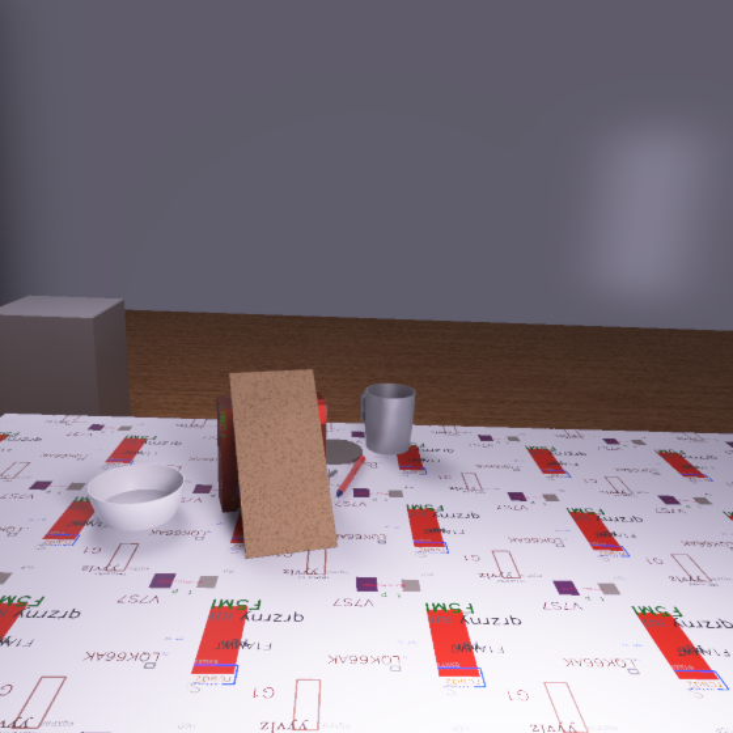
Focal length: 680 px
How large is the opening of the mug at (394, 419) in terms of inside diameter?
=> 0.071 m.
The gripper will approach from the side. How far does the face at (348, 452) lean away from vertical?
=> 89°.
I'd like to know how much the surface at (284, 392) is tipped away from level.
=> 51°.
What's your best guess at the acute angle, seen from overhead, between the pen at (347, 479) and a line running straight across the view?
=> 76°.
